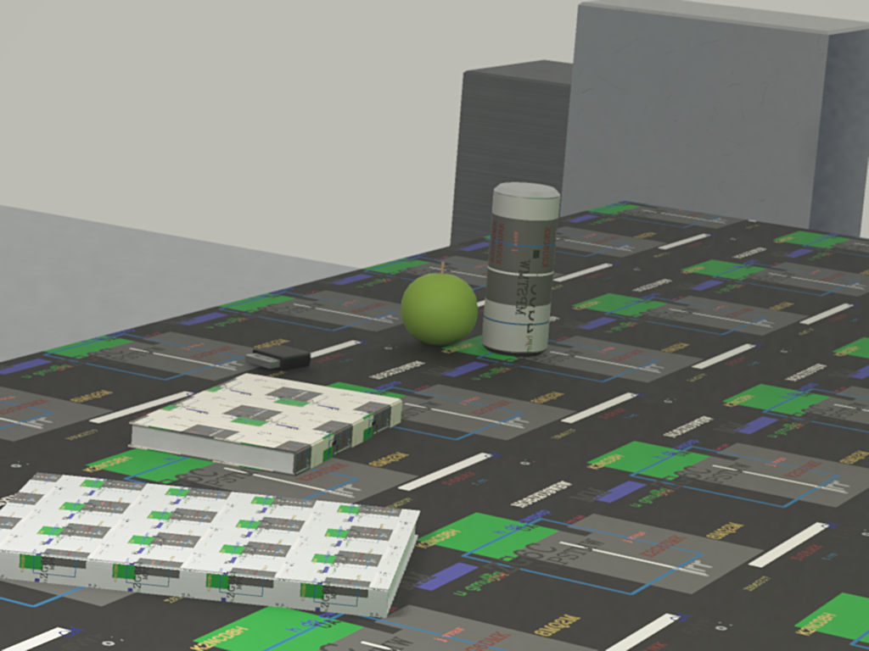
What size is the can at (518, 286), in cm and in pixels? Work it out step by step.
Actual size ≈ 13.8 cm
Opposite edges: (513, 355), (527, 183)
Size in the image = √((527 - 513)² + (355 - 183)²) = 173 px
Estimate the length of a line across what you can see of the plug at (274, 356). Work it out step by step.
Actual size ≈ 4.4 cm
Opposite edges: (252, 352), (308, 363)
Size in the image = √((308 - 252)² + (363 - 352)²) = 57 px
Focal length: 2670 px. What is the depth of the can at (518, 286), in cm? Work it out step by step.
Depth = focal length × actual size / size in the image = 2670 × 13.8 / 173 = 213.0 cm
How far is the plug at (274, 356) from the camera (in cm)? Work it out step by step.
Depth = focal length × actual size / size in the image = 2670 × 4.4 / 57 = 206.1 cm
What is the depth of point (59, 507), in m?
1.566
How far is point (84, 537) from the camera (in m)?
1.510
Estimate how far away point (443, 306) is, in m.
2.123
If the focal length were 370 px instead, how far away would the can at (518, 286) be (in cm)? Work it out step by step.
Depth = focal length × actual size / size in the image = 370 × 13.8 / 173 = 29.5 cm
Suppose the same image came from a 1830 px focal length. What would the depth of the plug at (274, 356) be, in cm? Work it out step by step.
Depth = focal length × actual size / size in the image = 1830 × 4.4 / 57 = 141.3 cm
